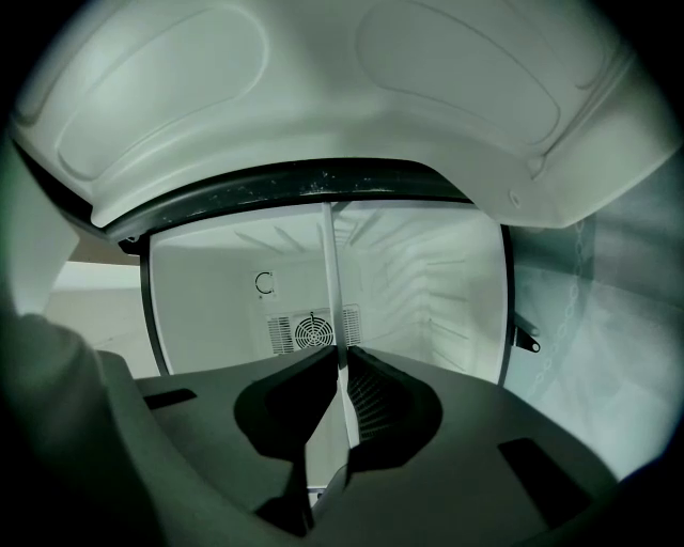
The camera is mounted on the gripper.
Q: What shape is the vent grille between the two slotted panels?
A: round
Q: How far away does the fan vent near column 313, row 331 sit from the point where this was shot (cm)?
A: 32.7 centimetres
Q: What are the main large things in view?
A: gripper, open white box, raised lid, divider
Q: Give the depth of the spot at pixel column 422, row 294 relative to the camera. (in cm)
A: 33.8 centimetres
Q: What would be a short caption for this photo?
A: Looking into an empty white cooler
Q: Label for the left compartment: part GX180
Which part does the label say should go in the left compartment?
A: The label says part GX180 goes there.
